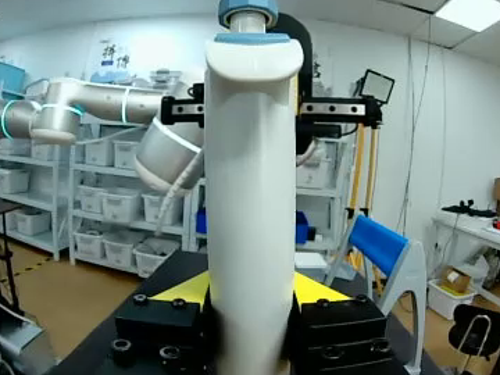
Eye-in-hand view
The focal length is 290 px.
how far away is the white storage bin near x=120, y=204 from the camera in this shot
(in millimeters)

Roughly 2152 millimeters

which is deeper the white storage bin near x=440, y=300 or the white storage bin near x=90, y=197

The white storage bin near x=90, y=197

